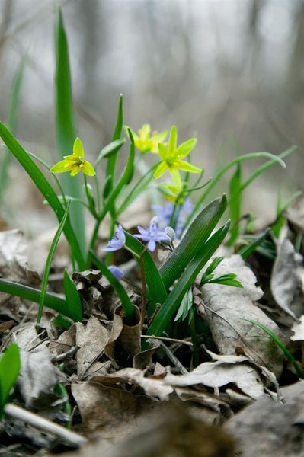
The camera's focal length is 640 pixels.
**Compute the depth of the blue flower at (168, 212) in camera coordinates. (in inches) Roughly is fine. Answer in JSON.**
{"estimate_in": 13}

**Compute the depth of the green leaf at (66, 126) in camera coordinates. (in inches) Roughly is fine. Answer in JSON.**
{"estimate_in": 13}

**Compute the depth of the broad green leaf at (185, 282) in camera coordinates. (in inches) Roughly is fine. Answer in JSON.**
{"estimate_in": 10}

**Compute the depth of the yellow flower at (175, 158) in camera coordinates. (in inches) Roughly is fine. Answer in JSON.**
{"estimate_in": 11}

